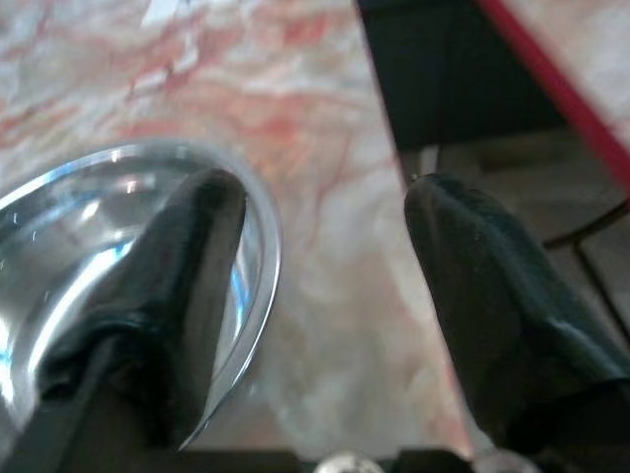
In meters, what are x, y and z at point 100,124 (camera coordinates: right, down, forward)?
(-0.146, -0.076, 0.272)

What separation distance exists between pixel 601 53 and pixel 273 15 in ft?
0.766

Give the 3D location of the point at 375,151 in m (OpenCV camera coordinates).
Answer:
(0.032, -0.044, 0.212)

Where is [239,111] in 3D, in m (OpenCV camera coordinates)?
(-0.048, -0.079, 0.253)

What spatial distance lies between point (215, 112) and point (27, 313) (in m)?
0.154

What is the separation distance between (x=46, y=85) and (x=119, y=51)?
64 millimetres

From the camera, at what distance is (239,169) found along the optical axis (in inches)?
6.66

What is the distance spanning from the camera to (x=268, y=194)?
164 millimetres

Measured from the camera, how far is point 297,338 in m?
0.153

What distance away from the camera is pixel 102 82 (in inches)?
12.13

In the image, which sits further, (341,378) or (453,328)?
(341,378)

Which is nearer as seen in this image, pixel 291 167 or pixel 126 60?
pixel 291 167

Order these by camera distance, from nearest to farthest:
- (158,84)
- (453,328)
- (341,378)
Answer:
(453,328) < (341,378) < (158,84)

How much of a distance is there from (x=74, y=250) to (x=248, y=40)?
21.2 centimetres

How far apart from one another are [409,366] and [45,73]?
1.214 feet

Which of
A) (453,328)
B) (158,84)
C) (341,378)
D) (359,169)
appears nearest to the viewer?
(453,328)

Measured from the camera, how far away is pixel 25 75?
33.7cm

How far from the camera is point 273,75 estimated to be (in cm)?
27.1

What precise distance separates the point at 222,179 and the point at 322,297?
0.082 meters

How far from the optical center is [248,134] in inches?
9.28

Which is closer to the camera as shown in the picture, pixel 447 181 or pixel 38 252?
pixel 447 181

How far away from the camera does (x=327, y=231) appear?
18.2 centimetres

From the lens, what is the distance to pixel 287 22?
1.029ft
